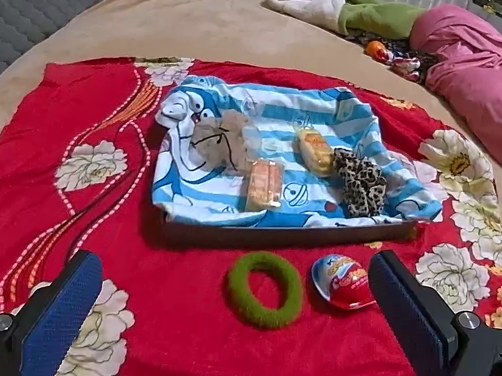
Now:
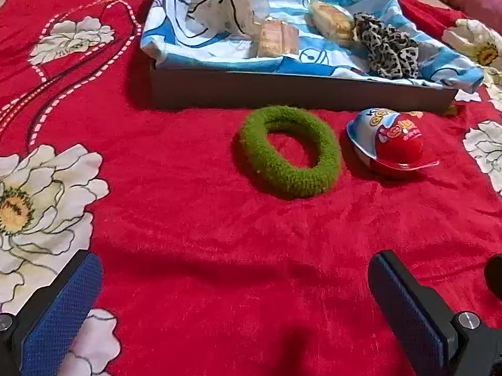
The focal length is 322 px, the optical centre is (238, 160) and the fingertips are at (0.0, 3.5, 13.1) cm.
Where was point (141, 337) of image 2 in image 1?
out of view
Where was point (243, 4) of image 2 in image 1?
[237, 144]
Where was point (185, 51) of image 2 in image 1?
[188, 203]
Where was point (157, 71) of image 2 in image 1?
[166, 224]
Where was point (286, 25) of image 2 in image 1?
[272, 166]
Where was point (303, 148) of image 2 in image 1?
[276, 288]
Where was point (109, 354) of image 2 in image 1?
out of view
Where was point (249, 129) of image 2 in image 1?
[235, 278]
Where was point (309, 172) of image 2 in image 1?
[276, 313]
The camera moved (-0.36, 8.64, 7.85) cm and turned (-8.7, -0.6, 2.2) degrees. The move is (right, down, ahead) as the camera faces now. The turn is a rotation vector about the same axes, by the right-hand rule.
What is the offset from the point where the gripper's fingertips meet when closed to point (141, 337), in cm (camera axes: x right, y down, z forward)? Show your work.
Same point in image 1: out of view, so can't triangulate
Estimated depth ≈ 13.5 cm
Right of the camera ≈ -4.8 cm
Down from the camera ≈ 8.7 cm
Offset = (right, down, depth) - fingertips = (-4.8, 8.7, 13.5) - (0.0, 3.5, 13.1) = (-4.8, 5.2, 0.4) cm
Is that point where the fingertips would close? no
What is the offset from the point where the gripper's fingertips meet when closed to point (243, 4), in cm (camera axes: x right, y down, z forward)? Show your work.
Same point in image 1: (237, 144)
Lens distortion: too large to triangulate
Estimated depth ≈ 31.1 cm
Right of the camera ≈ 0.5 cm
Down from the camera ≈ -16.5 cm
Offset = (right, down, depth) - fingertips = (0.5, -16.5, 31.1) - (0.0, 3.5, 13.1) = (0.5, -20.0, 18.0) cm
Is that point where the fingertips would close? no
